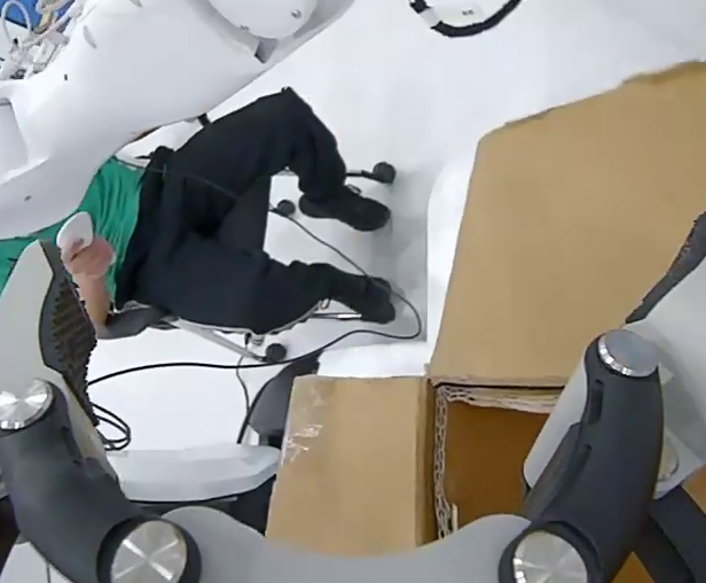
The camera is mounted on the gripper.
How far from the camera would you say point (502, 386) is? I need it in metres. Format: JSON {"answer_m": 0.193}
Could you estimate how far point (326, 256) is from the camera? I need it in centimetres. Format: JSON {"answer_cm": 152.5}
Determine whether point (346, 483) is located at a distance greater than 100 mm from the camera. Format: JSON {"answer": true}
